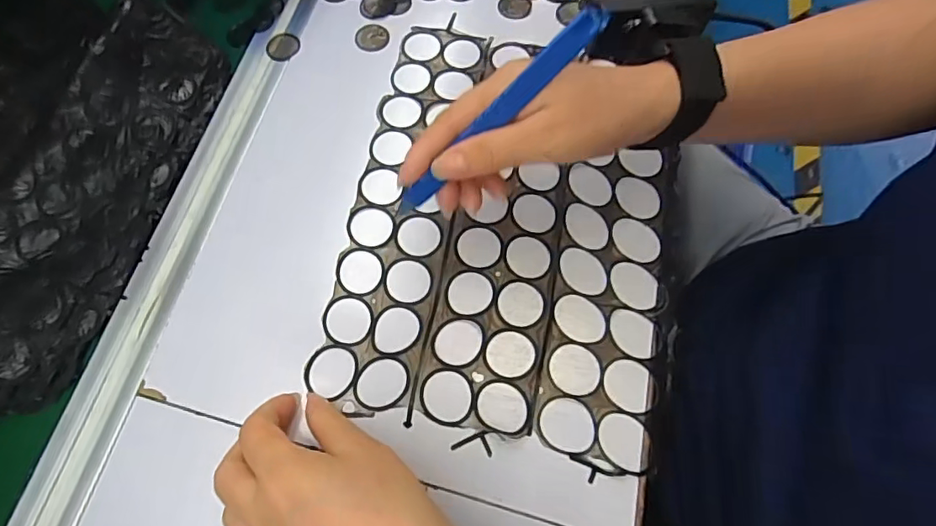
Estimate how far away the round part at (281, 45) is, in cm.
44.7
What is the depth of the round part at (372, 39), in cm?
44.7
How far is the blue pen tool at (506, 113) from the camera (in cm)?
28.4
